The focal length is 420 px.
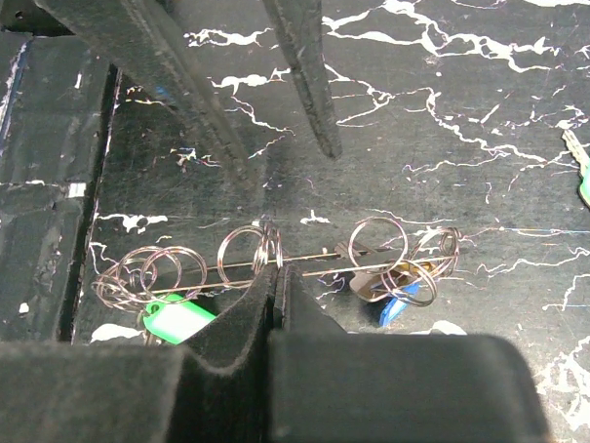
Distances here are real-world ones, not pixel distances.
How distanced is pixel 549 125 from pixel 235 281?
211 mm

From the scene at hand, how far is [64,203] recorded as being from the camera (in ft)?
0.848

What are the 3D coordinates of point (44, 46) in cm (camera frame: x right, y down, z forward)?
(-17.5, -12.2, 29.5)

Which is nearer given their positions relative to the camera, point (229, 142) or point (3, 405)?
point (3, 405)

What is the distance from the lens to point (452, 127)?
0.257 m

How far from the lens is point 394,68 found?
271 mm

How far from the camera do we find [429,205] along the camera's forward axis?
0.799 feet

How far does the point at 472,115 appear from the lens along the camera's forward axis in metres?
0.258

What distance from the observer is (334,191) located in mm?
249

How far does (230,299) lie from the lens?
237 mm

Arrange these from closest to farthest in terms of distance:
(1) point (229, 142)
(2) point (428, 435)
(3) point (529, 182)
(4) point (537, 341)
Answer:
(2) point (428, 435) → (1) point (229, 142) → (4) point (537, 341) → (3) point (529, 182)

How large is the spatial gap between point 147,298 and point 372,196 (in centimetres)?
14.0

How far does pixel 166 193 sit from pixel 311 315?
0.183 meters

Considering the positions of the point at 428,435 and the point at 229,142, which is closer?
the point at 428,435

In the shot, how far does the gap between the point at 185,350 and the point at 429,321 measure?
0.208 metres

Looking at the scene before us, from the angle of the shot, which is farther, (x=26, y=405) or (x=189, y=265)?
(x=189, y=265)

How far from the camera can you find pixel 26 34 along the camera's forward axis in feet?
0.969

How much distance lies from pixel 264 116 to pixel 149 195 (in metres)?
0.085

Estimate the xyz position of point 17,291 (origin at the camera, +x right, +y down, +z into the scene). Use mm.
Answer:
(-161, 40, 245)

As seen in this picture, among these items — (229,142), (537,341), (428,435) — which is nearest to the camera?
(428,435)

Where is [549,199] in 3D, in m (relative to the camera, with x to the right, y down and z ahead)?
(0.147, -0.013, 0.241)

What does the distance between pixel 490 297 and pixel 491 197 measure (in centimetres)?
5.8

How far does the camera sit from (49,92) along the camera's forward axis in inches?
11.15
